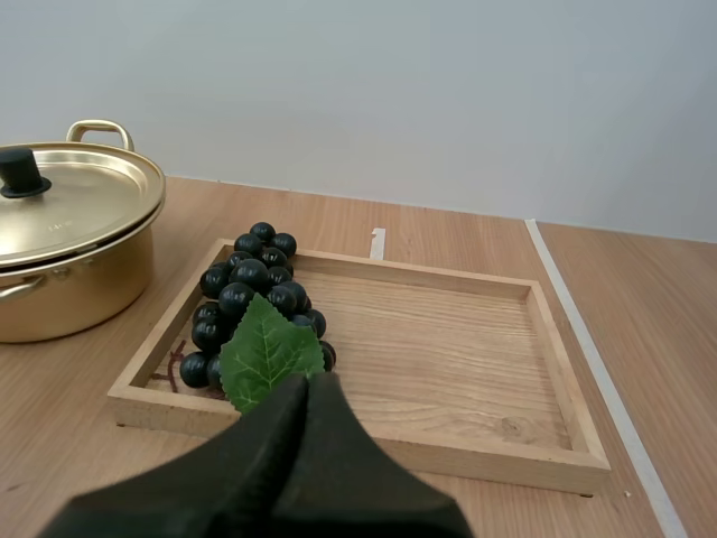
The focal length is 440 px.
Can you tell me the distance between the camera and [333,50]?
0.401 metres

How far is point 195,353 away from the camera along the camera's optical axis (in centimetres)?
24.3

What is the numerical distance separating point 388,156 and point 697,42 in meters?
0.284

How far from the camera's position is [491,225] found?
46.4cm

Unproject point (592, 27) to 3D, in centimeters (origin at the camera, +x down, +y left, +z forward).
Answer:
(-21.2, -19.9, 37.0)

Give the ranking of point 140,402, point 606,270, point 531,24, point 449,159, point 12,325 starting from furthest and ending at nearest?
1. point 449,159
2. point 606,270
3. point 531,24
4. point 12,325
5. point 140,402

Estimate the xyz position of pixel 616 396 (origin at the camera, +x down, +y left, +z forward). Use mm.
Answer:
(82, -170, 287)

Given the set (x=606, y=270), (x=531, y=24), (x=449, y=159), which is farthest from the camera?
(x=449, y=159)

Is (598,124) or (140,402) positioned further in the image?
(598,124)

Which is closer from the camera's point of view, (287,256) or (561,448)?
(561,448)

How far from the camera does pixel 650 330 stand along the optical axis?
0.346 metres

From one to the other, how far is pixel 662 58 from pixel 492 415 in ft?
1.163

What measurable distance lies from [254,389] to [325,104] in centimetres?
31.3

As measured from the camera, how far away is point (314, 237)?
414 millimetres

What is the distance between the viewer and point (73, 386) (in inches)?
10.06

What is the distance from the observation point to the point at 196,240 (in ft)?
1.288

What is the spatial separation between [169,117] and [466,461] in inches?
16.96

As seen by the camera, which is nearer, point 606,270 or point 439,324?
point 439,324

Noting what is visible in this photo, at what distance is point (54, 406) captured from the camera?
0.799ft

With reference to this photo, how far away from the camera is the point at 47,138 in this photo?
0.480m

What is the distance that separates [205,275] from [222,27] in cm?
25.8

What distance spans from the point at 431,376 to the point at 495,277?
11.0 cm

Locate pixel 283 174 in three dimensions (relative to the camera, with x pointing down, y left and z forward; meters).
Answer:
(-0.110, 0.085, 0.479)
